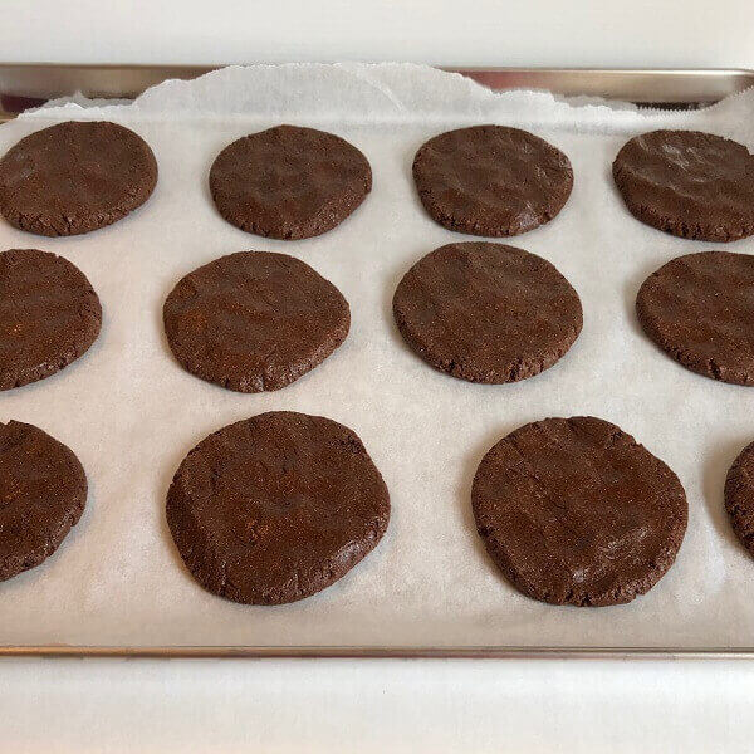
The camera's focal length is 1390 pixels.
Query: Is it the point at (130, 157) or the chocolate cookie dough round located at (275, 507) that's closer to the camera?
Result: The chocolate cookie dough round located at (275, 507), I think.
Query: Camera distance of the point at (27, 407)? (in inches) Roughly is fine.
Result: It's 21 in away.
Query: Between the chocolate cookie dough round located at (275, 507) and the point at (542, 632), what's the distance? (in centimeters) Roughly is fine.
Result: My estimate is 10 cm.
